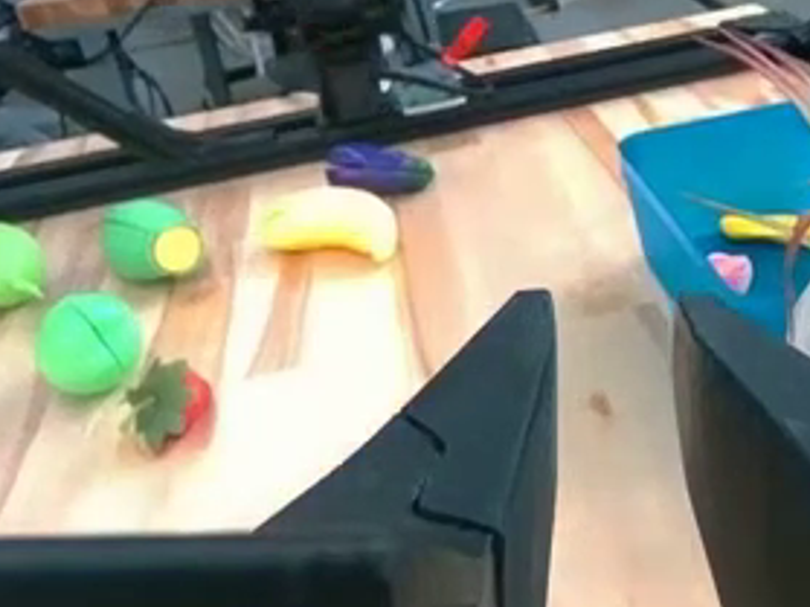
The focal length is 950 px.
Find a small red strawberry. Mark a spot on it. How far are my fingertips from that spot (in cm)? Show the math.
Where the fingertips would meet: pixel (641, 329), depth: about 10.9 cm
Small red strawberry: pixel (175, 402), depth: about 42.3 cm
Forward = object depth - fingertip depth = 42.3 - 10.9 = 31.4 cm
Right of the fingertips: about -17.8 cm
Down from the fingertips: about 8.7 cm
Total distance = sqrt(forward^2 + right^2 + down^2) = sqrt(31.4^2 + (-17.8)^2 + 8.7^2) = 37.1 cm
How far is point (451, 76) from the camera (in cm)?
77.1
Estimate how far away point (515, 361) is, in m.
0.085
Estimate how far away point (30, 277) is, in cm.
56.9
